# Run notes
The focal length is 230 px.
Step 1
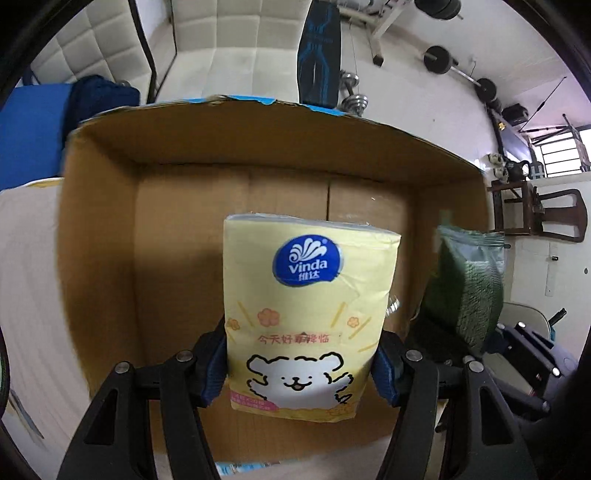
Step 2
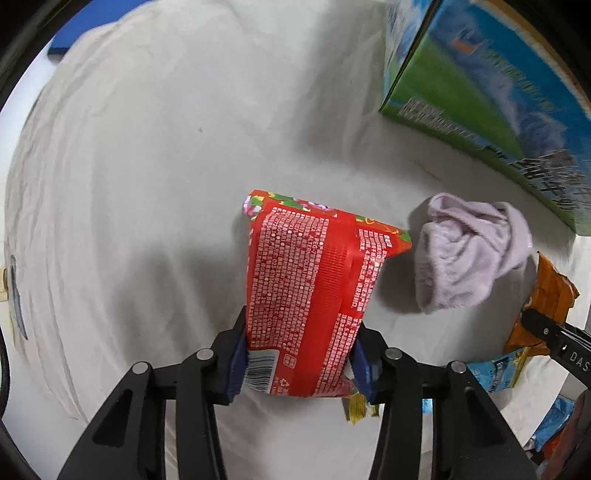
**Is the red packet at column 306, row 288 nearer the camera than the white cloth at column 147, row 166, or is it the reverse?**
the red packet

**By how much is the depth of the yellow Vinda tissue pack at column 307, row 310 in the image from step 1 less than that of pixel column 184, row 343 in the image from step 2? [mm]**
57 millimetres

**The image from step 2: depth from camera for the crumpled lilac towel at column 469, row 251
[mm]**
89 millimetres

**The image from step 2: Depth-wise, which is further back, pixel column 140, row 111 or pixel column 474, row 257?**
pixel column 140, row 111

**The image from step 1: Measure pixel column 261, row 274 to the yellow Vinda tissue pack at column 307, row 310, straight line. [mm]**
20 millimetres

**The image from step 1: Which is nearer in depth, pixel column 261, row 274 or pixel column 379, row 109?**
pixel column 261, row 274

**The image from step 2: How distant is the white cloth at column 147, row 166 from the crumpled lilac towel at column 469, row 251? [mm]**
210 millimetres

